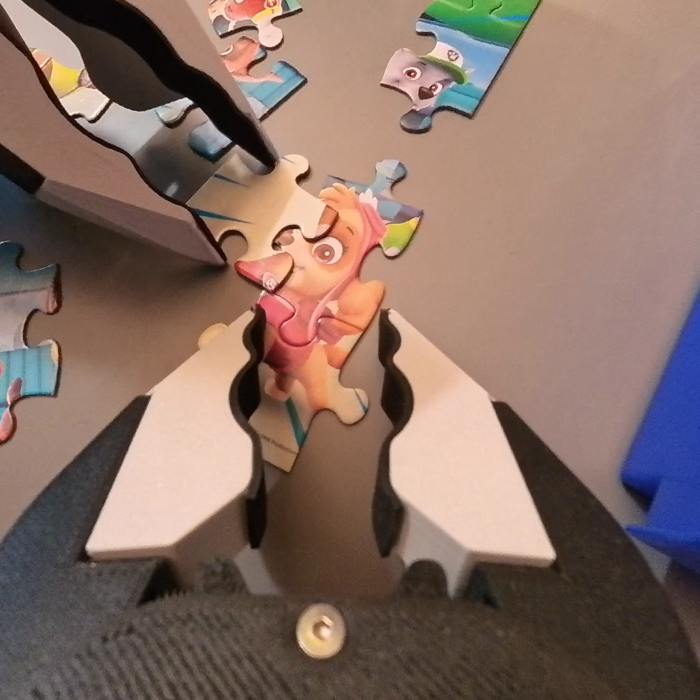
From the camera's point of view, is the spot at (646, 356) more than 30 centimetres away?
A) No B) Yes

A) No

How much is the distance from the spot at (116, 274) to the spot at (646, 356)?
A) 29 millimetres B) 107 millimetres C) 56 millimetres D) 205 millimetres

D) 205 millimetres

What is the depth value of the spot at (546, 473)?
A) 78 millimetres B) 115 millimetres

A) 78 millimetres

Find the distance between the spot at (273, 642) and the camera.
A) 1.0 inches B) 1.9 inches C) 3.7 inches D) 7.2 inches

B) 1.9 inches

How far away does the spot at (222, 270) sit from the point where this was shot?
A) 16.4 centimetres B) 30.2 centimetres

A) 16.4 centimetres

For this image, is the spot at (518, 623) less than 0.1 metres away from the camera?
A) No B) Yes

B) Yes

